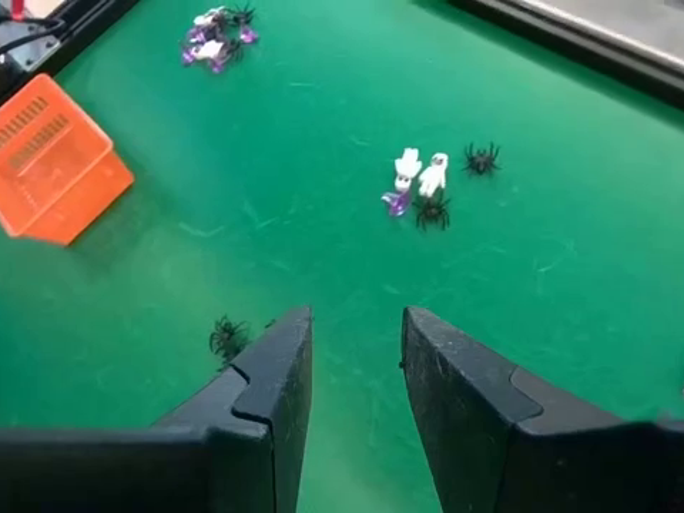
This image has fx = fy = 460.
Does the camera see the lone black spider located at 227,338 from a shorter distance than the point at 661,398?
No.

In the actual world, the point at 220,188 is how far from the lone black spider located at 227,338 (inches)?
About 5.4 in.

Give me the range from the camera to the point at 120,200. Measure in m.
About 0.429 m.

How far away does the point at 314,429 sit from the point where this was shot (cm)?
31.4 cm or so.

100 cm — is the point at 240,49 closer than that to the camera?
Yes.

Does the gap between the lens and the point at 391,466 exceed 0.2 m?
Yes.

